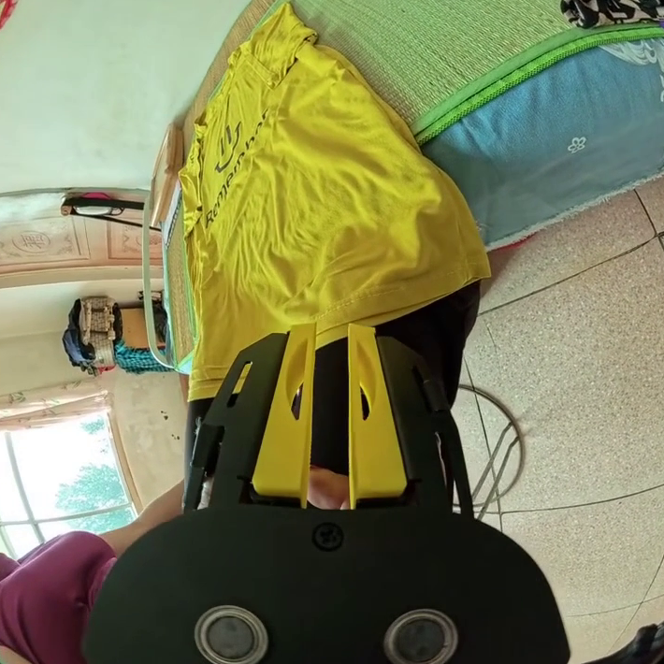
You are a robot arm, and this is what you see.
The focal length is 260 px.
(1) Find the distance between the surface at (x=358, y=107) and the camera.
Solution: 20.0 centimeters
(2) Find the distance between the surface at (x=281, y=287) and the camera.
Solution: 31.3 centimeters
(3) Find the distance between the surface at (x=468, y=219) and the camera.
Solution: 19.6 centimeters
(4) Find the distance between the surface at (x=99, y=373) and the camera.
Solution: 204.8 centimeters
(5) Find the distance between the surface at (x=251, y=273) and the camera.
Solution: 36.5 centimeters
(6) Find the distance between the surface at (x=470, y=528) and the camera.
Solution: 4.4 centimeters
